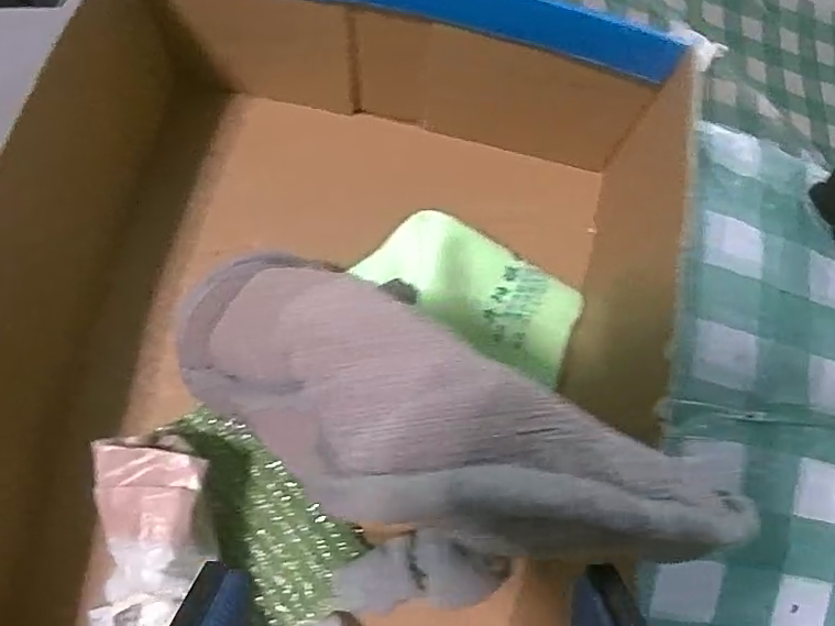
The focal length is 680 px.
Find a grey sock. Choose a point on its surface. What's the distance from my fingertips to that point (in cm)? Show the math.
Where the fingertips would meet: at (405, 574), depth ≈ 13.1 cm
Grey sock: at (437, 569), depth ≈ 25.6 cm
Forward = object depth − fingertip depth = 25.6 − 13.1 = 12.5 cm
Right of the fingertips ≈ 1.2 cm
Down from the fingertips ≈ 3.1 cm
Straight-line distance = √(forward² + right² + down²) = √(12.5² + 1.2² + 3.1²) = 12.9 cm
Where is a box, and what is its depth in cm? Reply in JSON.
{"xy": [229, 97], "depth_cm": 31.4}
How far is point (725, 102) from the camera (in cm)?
70.7
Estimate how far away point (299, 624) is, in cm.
26.9
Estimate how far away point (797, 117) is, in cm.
71.1
